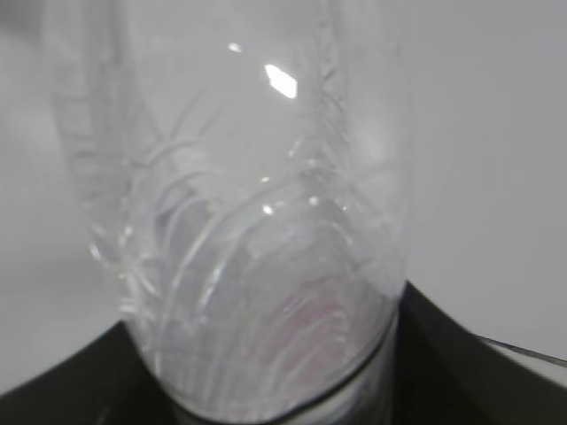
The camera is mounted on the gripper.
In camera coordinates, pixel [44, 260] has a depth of 24.6 cm.
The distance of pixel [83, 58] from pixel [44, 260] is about 11.9 cm.
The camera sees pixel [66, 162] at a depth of 25.1 cm.
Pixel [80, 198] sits 25.9 cm from the camera.
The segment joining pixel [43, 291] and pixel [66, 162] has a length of 7.4 cm.
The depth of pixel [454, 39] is 31.8 cm.
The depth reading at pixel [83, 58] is 25.8 cm.
